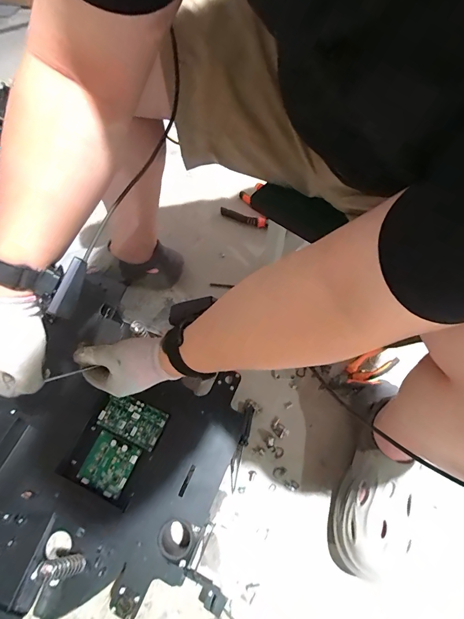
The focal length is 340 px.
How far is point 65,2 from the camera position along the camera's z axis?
0.821 feet

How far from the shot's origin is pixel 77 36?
10.52 inches

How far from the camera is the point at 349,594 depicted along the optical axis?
0.498m

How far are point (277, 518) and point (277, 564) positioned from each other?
0.202 feet

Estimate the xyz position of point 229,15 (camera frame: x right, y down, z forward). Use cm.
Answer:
(-0.3, -33.7, 38.6)

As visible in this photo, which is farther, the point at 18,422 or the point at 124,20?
the point at 18,422

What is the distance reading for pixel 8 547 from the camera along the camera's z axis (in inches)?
20.46

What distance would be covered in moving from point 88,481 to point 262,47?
0.668 m

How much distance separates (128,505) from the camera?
0.516 metres

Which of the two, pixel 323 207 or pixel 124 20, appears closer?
pixel 124 20

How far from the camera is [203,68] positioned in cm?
41.4

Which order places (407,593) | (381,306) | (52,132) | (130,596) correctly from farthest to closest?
(407,593)
(130,596)
(52,132)
(381,306)

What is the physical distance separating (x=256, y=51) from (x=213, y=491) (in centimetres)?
59.6

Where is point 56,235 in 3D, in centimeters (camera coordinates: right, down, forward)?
(-18.9, -7.9, 36.3)

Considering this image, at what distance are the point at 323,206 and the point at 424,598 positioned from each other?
603mm

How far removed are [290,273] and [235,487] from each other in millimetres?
454

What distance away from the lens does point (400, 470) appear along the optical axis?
0.494 meters

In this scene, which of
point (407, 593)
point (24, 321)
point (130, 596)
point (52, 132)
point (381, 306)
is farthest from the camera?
point (407, 593)

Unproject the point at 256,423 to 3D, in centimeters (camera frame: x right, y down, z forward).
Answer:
(4.5, 21.4, 63.6)

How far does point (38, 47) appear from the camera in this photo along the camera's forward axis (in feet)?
0.940

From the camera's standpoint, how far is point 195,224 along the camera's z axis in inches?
36.39

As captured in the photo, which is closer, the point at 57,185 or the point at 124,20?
the point at 124,20

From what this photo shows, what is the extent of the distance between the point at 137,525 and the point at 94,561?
3.50 inches
